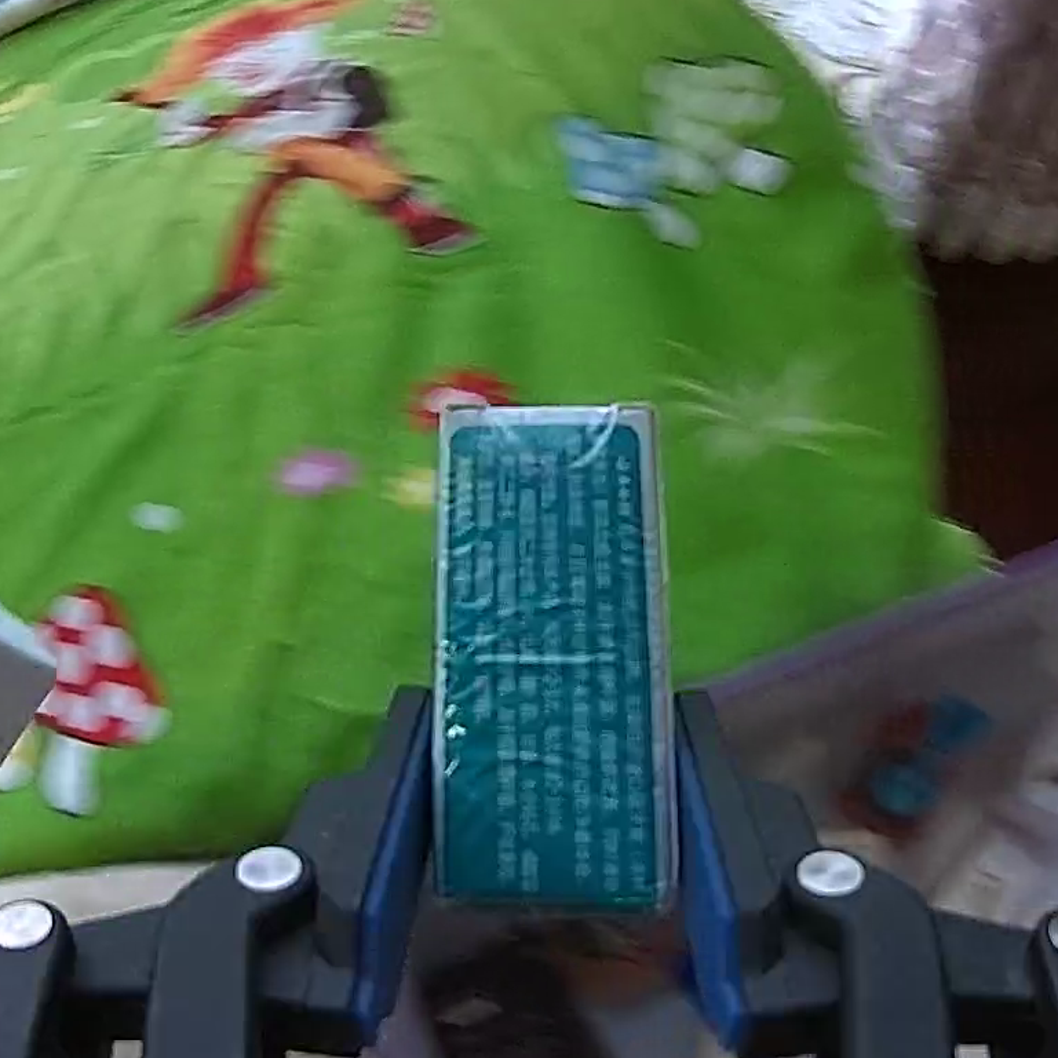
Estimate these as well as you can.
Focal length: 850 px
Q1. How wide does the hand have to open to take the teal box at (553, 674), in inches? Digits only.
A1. 1.2

